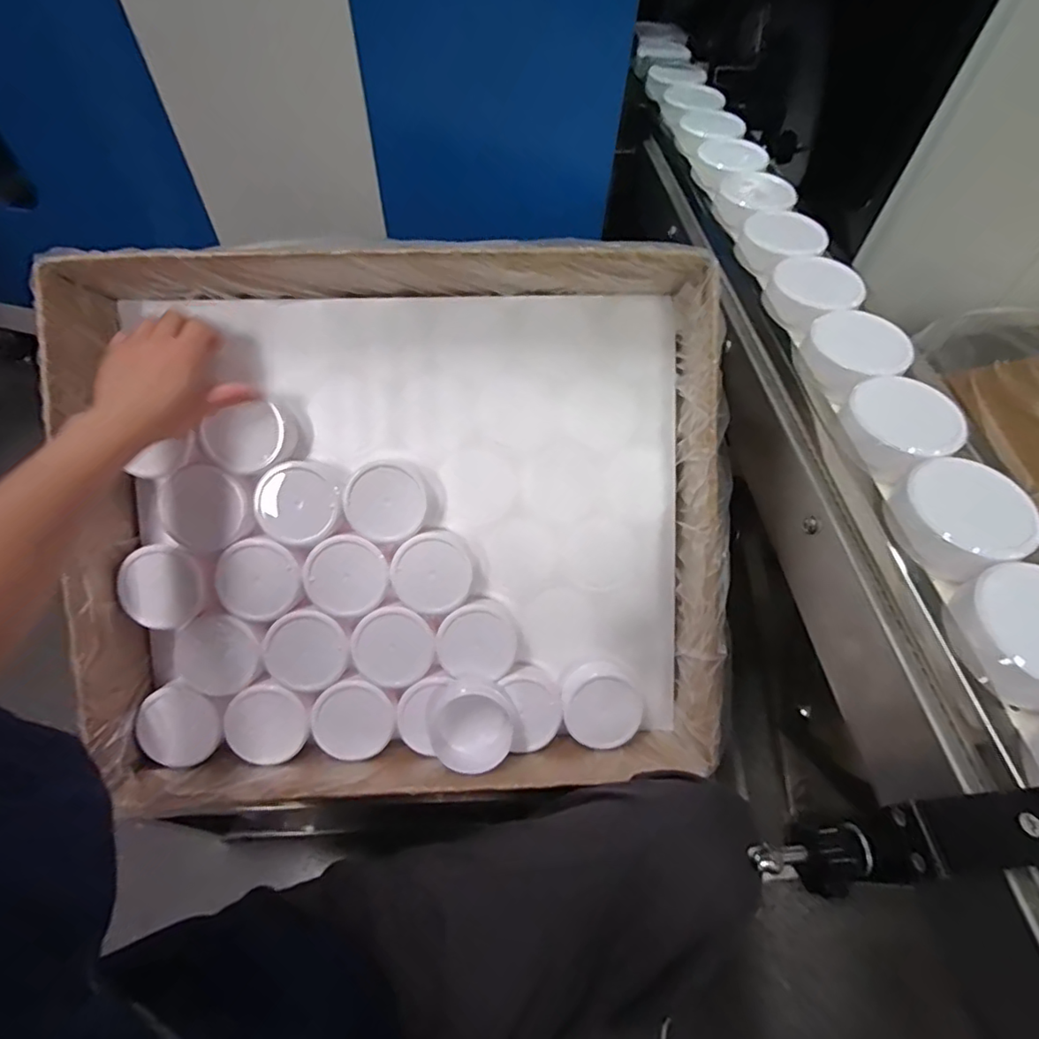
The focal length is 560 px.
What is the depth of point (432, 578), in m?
0.515
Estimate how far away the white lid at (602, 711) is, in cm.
54.3
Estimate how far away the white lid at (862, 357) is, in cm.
43.7
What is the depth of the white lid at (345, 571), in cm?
51.4
